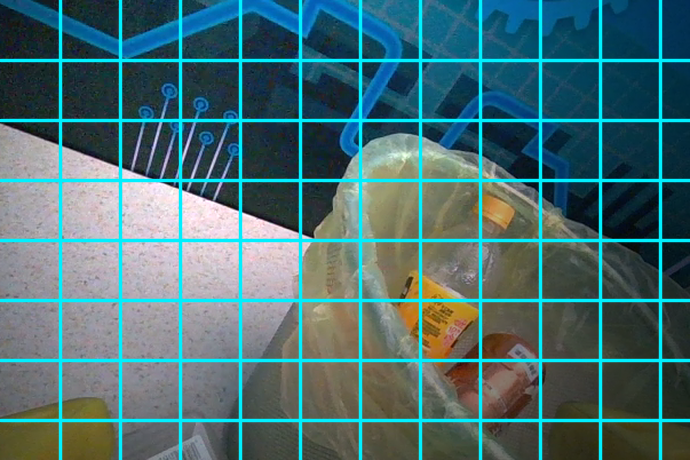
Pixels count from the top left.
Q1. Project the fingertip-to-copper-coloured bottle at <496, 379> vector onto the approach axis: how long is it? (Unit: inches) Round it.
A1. Approx. 7 in

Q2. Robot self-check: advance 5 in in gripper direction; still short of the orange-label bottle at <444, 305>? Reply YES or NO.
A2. YES

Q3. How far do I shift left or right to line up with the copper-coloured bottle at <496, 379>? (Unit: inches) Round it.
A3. Right 5 in

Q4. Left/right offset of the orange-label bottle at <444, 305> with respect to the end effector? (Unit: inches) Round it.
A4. Right 3 in

